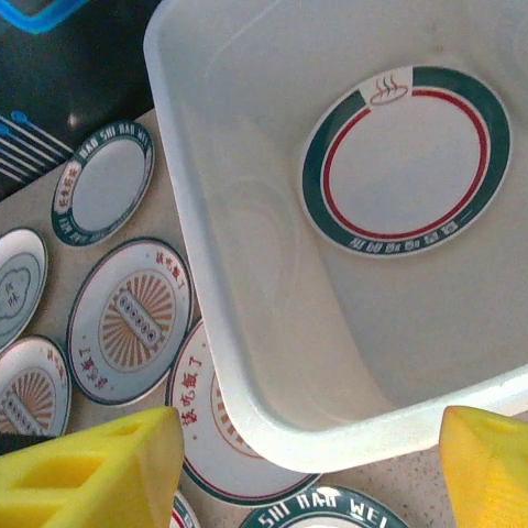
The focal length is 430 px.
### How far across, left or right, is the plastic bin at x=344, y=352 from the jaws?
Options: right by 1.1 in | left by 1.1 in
right by 1.1 in

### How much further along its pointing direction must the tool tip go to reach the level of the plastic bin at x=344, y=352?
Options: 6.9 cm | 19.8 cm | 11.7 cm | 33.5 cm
19.8 cm

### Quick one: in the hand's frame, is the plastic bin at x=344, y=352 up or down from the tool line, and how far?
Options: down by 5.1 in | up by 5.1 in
down by 5.1 in

